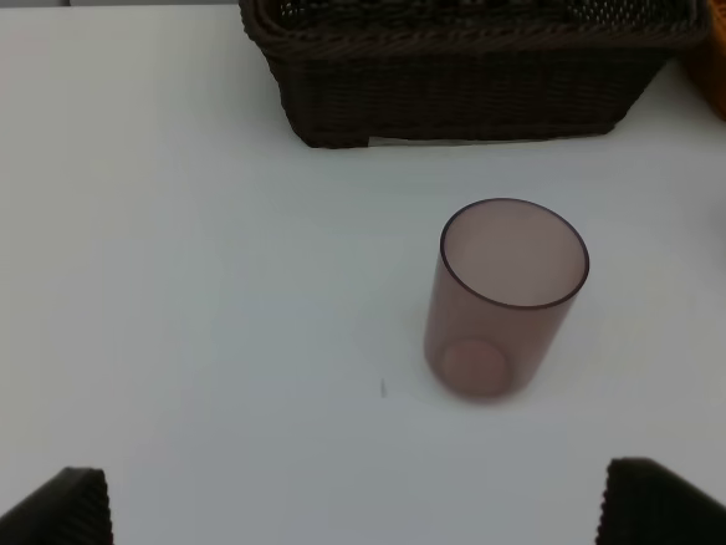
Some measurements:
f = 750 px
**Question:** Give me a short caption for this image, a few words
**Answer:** Translucent pinkish cup near a dark woven basket

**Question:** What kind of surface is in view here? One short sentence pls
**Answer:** It's a smooth, plain white surface, like a tabletop.

**Question:** how far do my fingers have to go to hit the dark brown basket at <466, 93>, each way
[millimeters] No need to be exact.
**Answer:** Approximately 86 mm to the right, 8 mm up and 406 mm forward.

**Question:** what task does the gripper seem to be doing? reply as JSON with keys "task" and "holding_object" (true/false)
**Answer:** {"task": "approaching a translucent cup, possibly to pick it up", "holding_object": false}

